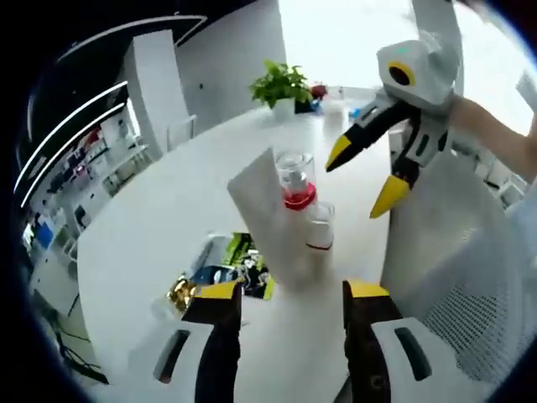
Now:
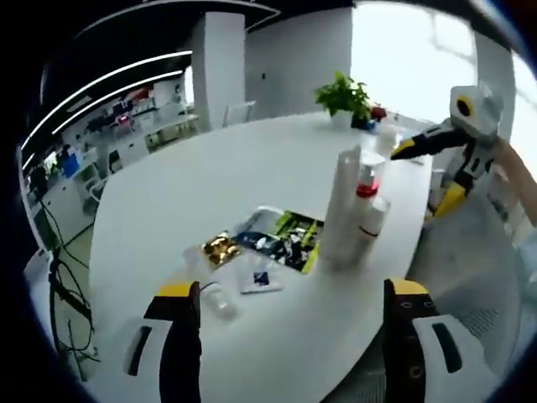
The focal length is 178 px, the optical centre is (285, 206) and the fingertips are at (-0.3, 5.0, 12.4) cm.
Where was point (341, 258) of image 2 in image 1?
[300, 275]
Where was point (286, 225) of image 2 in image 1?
[238, 250]
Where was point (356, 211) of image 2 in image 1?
[293, 228]
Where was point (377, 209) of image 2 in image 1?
[319, 220]
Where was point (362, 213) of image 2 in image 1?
[303, 228]
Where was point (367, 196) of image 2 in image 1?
[302, 207]
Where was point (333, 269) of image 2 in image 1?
[297, 289]
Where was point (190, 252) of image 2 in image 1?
[157, 304]
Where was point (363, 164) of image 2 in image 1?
[286, 172]
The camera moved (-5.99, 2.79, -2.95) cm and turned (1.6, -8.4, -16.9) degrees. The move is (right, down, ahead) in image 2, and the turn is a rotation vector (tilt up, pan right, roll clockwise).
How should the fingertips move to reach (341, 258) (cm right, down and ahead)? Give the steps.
Match in image 1: (300, 275)
Lens distortion: too large to triangulate
Estimated depth ≈ 24.3 cm
Right of the camera ≈ 8.2 cm
Down from the camera ≈ 7.5 cm
Offset = (right, down, depth) - fingertips = (8.2, 7.5, 24.3) - (-0.3, 5.0, 12.4) = (8.5, 2.5, 11.9) cm
Between the fingers? no
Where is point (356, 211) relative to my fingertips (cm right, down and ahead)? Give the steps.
Match in image 1: (293, 228)
Lens distortion: too large to triangulate
Estimated depth ≈ 21.5 cm
Right of the camera ≈ 9.0 cm
Down from the camera ≈ 0.6 cm
Offset = (right, down, depth) - fingertips = (9.0, 0.6, 21.5) - (-0.3, 5.0, 12.4) = (9.3, -4.4, 9.1) cm
Between the fingers? no
